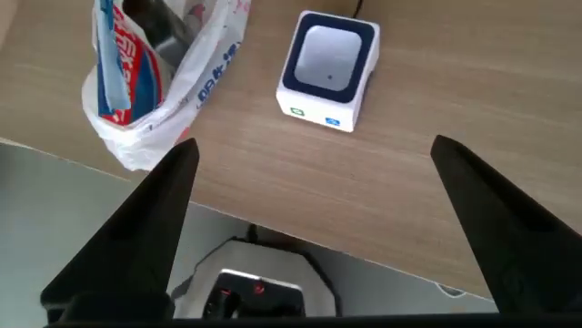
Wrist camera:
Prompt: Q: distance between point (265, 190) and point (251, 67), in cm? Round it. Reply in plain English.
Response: That's roughly 17 cm.

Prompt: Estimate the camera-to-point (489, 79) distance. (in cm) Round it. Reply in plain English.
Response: Roughly 35 cm.

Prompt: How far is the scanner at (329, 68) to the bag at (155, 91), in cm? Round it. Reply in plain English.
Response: Approximately 21 cm.

